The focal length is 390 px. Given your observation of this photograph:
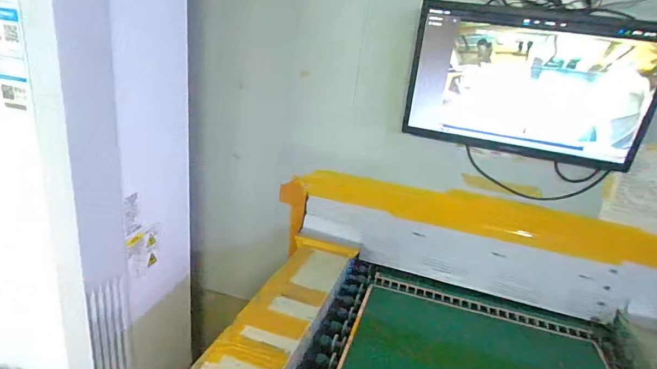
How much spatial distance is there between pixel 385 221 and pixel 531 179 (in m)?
0.42

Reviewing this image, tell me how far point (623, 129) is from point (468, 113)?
1.147 feet

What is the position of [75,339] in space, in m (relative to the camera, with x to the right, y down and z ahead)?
(-0.525, 0.321, 0.829)

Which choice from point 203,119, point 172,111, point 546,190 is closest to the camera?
point 172,111

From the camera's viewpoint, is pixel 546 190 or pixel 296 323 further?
pixel 546 190

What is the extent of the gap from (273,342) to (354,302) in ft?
1.12

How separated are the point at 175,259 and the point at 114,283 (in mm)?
217

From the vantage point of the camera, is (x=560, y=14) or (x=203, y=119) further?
(x=203, y=119)

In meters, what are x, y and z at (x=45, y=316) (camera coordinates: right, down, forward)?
(-0.658, 0.309, 0.934)

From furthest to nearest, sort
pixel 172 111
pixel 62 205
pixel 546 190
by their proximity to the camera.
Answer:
1. pixel 546 190
2. pixel 172 111
3. pixel 62 205

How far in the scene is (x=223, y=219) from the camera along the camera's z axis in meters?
1.40

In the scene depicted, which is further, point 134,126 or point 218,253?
point 218,253

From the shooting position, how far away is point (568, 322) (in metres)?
0.99

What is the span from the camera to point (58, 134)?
26.60 inches

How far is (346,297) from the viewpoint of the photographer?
1.03 meters

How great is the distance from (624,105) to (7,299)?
1483 mm

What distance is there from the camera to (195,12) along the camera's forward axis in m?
1.16

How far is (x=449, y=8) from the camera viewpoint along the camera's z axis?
867 mm

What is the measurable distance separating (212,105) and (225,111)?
45 millimetres

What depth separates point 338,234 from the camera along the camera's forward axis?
119.6 centimetres

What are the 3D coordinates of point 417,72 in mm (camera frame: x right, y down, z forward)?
(217, -272, 938)

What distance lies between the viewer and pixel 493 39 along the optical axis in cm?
86.4

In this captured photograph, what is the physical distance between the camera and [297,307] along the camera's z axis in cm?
84.5
